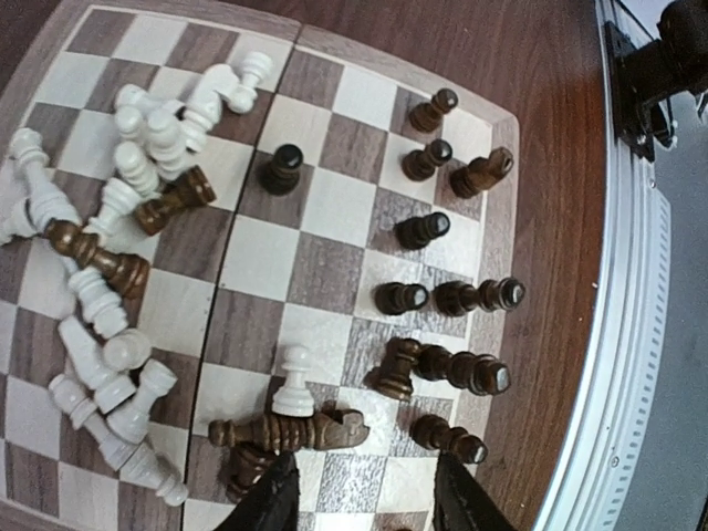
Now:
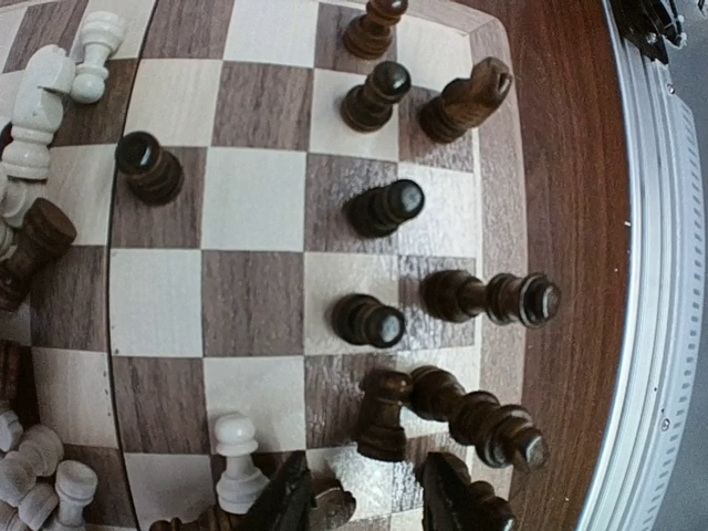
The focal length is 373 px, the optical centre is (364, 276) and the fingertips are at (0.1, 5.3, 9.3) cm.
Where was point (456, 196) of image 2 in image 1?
[466, 234]
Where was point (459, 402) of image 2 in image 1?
[452, 359]
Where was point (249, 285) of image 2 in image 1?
[327, 261]
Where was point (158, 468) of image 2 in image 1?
[227, 379]
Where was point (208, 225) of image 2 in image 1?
[307, 216]
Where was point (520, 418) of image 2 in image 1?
[493, 360]
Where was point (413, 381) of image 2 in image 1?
[422, 347]
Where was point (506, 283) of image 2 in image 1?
[491, 284]
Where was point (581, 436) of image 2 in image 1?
[538, 449]
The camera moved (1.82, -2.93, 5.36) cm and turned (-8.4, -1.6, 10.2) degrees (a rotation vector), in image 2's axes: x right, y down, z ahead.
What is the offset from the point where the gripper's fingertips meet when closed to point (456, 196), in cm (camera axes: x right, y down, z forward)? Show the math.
Match in image 1: (466, 234)
Lens distortion: small
Without the rotation = (466, 234) rotated by (8.4, 1.6, -10.2) degrees = (466, 158)
Shift in y = 158 - 196 = -38 px
Pixels from centre = 158 - 276 = -118 px
Depth = (focal length * move down - pixels from centre * move ahead) / shift = (373 * (-2.93) - (-118) * 5.36) / (-38) = (-1092.89 - (-632.48)) / (-38) = -460.41 / (-38) = 12.1 cm
Right of the camera ≈ 3.1 cm
Down from the camera ≈ -2.7 cm
Offset = (right, down, depth) - fingertips = (3.1, -2.7, 12.1) - (0.1, 5.3, 9.3) = (3.0, -8.0, 2.8) cm
Between the fingers? no
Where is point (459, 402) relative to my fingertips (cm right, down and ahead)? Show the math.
Match in image 1: (452, 359)
Lens distortion: small
Without the rotation = (452, 359) rotated by (8.4, 1.6, -10.2) degrees = (470, 286)
Shift in y = 286 - 402 = -116 px
Pixels from centre = 286 - 276 = 10 px
Depth = (focal length * move down - pixels from centre * move ahead) / shift = (373 * (-2.93) - 10 * 5.36) / (-116) = (-1092.89 - 53.6) / (-116) = -1146.49 / (-116) = 9.9 cm
Right of the camera ≈ 2.7 cm
Down from the camera ≈ 3.5 cm
Offset = (right, down, depth) - fingertips = (2.7, 3.5, 9.9) - (0.1, 5.3, 9.3) = (2.6, -1.8, 0.6) cm
Between the fingers? maybe
